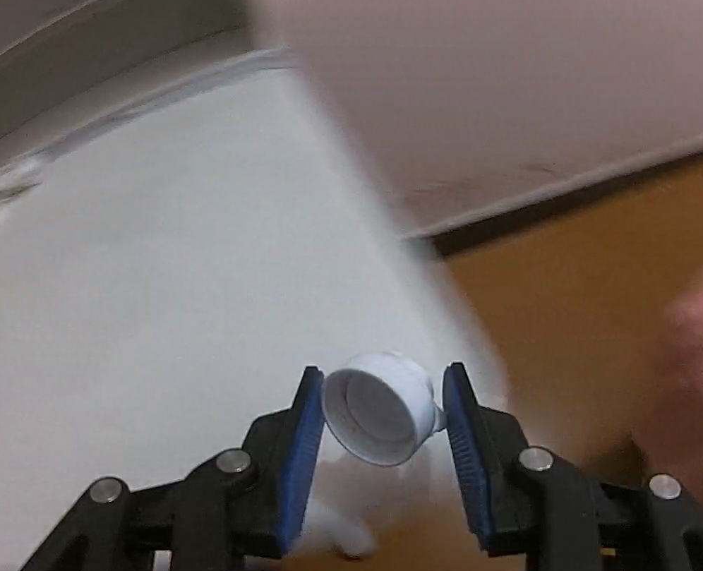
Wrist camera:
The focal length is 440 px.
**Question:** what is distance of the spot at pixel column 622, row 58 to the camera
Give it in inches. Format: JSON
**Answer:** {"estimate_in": 28.9}

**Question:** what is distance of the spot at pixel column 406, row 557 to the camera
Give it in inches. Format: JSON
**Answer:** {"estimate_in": 25.4}

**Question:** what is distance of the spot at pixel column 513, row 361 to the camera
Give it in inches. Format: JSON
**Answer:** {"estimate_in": 33.1}

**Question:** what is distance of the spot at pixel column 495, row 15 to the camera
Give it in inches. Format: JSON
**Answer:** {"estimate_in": 23.9}

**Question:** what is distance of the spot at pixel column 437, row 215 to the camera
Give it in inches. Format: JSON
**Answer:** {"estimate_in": 37.1}

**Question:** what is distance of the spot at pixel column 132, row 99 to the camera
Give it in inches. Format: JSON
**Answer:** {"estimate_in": 15.2}

